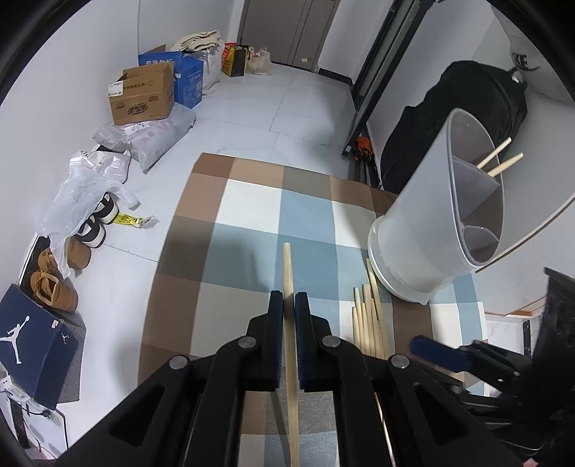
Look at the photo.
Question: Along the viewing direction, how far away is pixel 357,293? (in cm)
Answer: 20.7 cm

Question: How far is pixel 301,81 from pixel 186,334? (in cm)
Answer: 197.5 cm

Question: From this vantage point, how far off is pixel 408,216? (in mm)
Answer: 168 mm

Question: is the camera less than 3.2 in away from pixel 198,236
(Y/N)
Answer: N

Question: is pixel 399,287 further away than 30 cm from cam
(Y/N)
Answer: N

